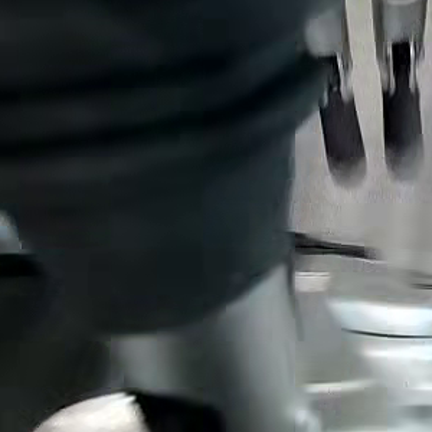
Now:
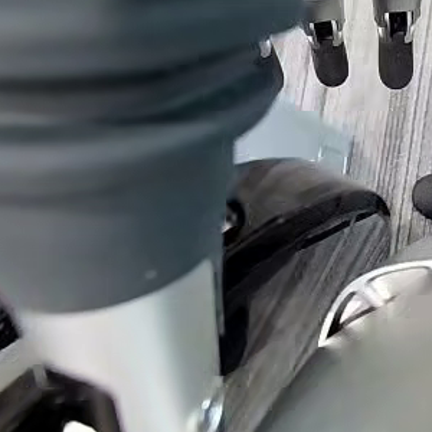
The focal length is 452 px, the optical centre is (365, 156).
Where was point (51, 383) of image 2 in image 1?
on the gripper
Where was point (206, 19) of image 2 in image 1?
on the gripper
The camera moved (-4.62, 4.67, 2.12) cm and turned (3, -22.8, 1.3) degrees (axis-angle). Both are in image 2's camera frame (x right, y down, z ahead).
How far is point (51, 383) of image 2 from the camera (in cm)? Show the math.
In image 1: it moves with the camera, so can't triangulate
Estimated depth ≈ 6.2 cm
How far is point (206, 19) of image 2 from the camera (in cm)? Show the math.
In image 1: it moves with the camera, so can't triangulate
Estimated depth ≈ 4.7 cm
